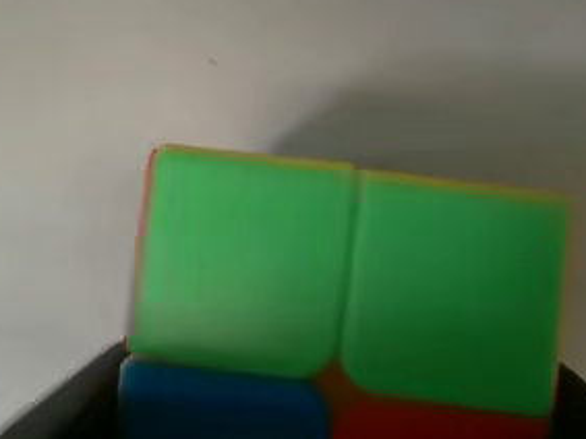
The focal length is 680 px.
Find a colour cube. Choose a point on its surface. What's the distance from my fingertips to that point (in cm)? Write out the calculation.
Where the fingertips would meet: at (332, 360), depth: about 9.9 cm
Colour cube: at (340, 373), depth: about 9.1 cm
Forward = object depth - fingertip depth = 9.1 - 9.9 = -0.8 cm
Right of the fingertips: about 0.1 cm
Down from the fingertips: about -0.1 cm
Straight-line distance = sqrt(forward^2 + right^2 + down^2) = sqrt((-0.8)^2 + 0.1^2 + (-0.1)^2) = 0.8 cm
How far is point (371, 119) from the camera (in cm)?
15.5
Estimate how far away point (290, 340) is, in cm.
9.1
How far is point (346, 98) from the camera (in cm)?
15.5
